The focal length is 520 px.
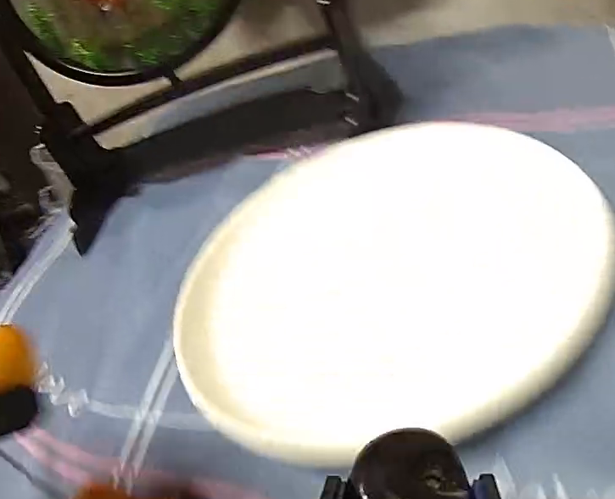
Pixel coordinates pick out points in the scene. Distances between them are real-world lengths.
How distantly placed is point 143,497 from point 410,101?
386mm

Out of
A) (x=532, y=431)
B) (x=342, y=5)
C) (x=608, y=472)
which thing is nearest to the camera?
(x=608, y=472)

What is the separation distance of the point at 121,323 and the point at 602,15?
96.7 centimetres

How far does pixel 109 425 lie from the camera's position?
1.061ft

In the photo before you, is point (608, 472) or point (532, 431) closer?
point (608, 472)

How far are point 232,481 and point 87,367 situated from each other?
191 millimetres

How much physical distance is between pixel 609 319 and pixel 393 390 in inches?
4.39

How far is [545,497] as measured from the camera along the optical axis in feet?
0.569

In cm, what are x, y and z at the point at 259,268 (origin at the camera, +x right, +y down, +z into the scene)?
(-3.3, 1.2, 35.8)

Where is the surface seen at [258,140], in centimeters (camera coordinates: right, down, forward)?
(-4.9, -10.5, 49.1)

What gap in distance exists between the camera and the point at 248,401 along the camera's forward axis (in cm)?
26.8

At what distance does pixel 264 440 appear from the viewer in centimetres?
21.8

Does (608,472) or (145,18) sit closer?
(608,472)

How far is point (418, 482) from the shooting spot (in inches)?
3.87

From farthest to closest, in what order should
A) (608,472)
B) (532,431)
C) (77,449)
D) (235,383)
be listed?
1. (77,449)
2. (235,383)
3. (532,431)
4. (608,472)

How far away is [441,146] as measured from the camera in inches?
13.86

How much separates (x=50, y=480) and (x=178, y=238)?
0.227 metres

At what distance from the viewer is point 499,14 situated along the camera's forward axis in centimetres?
92.2

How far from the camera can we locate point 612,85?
352 millimetres

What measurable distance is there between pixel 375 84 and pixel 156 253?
23.8cm

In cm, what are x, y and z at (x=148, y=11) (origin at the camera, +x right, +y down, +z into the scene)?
(-15.2, -22.1, 42.7)

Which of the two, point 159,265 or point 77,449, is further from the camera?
point 159,265

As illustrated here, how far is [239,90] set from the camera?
2.229 ft
